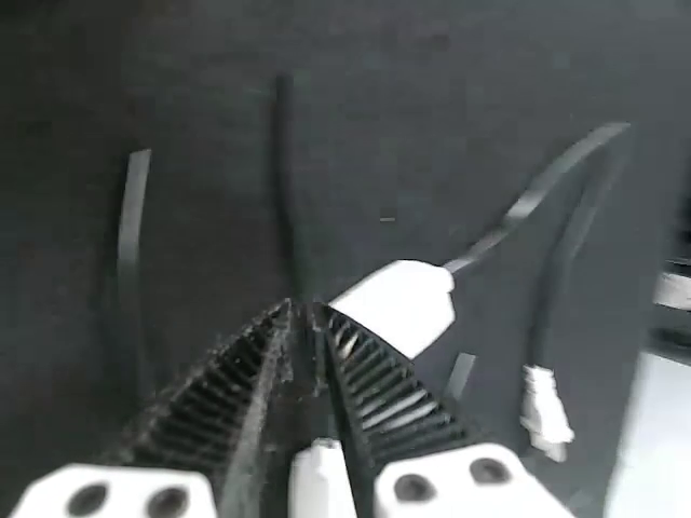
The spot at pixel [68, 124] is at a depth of 131 millimetres.
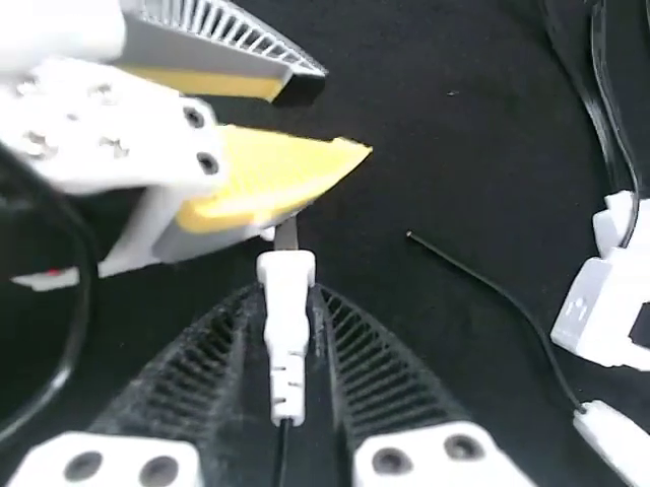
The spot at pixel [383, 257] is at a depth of 229 millimetres.
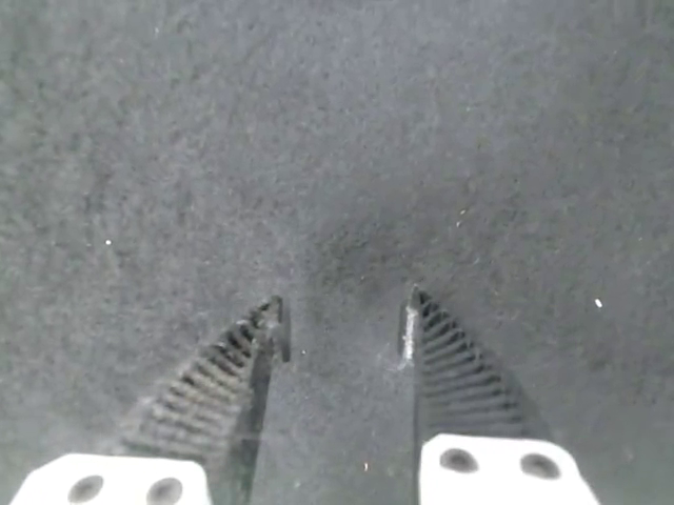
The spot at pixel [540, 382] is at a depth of 144 millimetres.
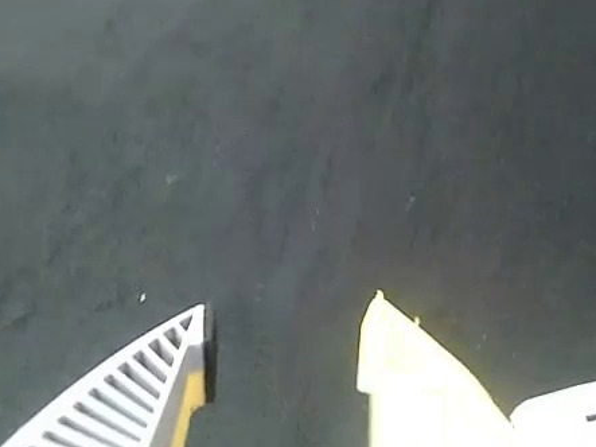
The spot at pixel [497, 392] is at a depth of 196 millimetres.
